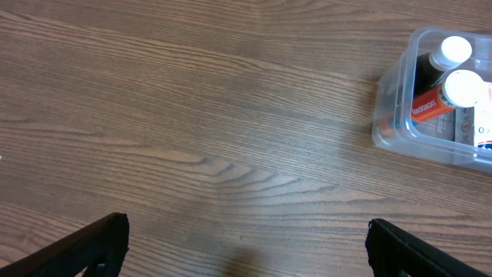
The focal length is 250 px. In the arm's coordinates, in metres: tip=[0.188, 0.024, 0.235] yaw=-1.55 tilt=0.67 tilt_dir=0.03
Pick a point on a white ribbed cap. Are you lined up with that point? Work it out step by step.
White ribbed cap: at (450, 55)
Going straight down, the gripper lands at: (247, 202)
Error right in the image: about 0.203 m
Error up in the image: about 0.150 m
Image right, in the arm's axes = (cos(yaw), sin(yaw)) = (cos(-1.55), sin(-1.55)) = (0.021, -1.000)
Image up, in the arm's axes = (-sin(yaw), cos(yaw)) = (1.000, 0.021)
Move = error right * image right + error up * image up = 0.203 * (0.021, -1.000) + 0.150 * (1.000, 0.021) = (0.154, -0.200) m
New position = tip + move = (0.188, 0.024) + (0.154, -0.200) = (0.342, -0.176) m
Distance to move = sqrt(0.154^2 + (-0.200)^2) = 0.252 m
Lined up (within 0.02 m)? 0.252 >= 0.02, so no
